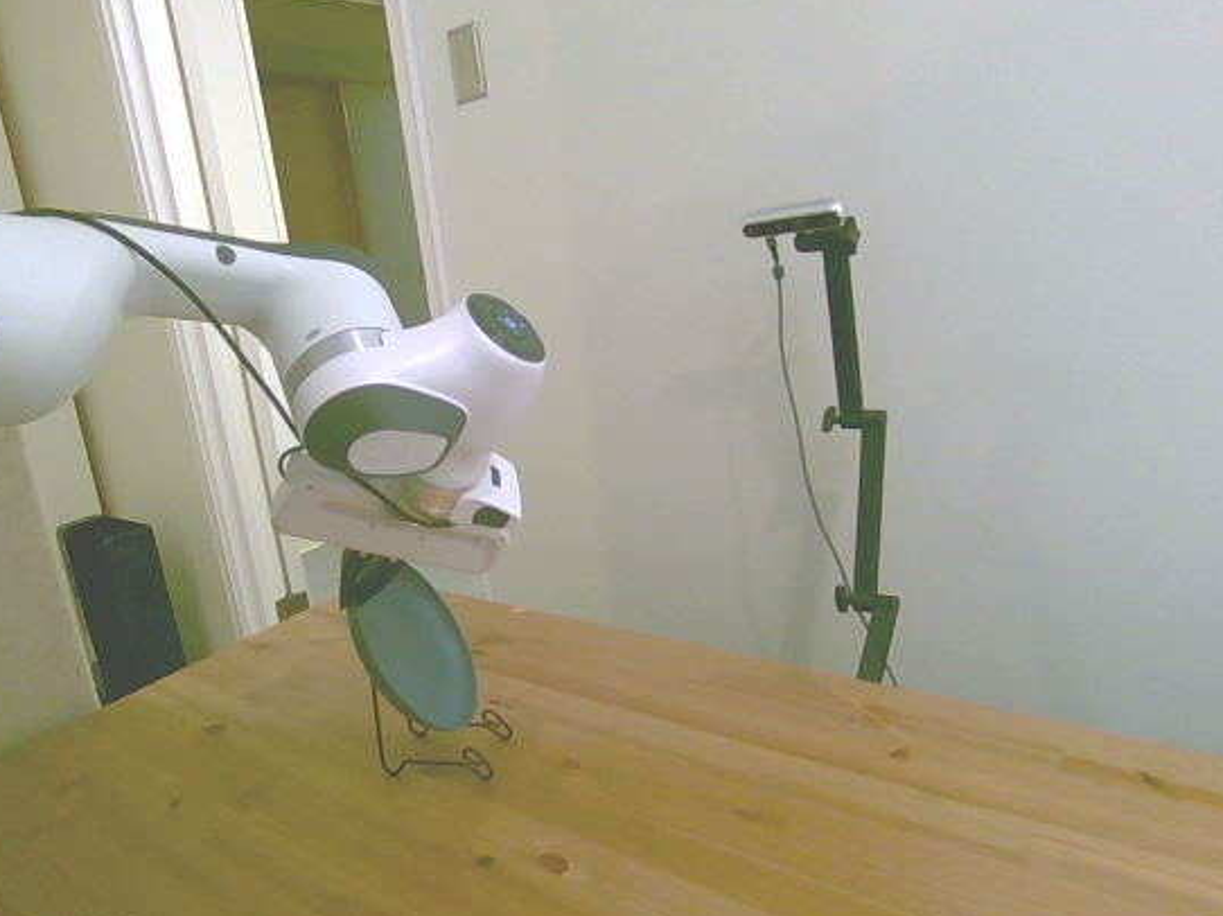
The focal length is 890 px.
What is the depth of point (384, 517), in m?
0.734
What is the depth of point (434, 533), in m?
0.754
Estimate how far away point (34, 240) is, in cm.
45.0
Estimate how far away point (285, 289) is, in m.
0.615
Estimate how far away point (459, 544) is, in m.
0.765
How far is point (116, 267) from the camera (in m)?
0.497
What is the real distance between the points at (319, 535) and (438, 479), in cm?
13.4
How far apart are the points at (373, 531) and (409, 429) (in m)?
0.185
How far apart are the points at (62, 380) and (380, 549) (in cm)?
34.4
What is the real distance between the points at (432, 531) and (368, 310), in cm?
21.7
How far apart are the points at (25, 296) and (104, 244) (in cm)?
8.1
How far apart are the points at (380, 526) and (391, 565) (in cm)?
6.1
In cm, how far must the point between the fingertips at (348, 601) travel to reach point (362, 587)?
3.7
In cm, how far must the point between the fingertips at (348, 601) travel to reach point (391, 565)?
7.9
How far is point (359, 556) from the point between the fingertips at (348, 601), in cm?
8.2
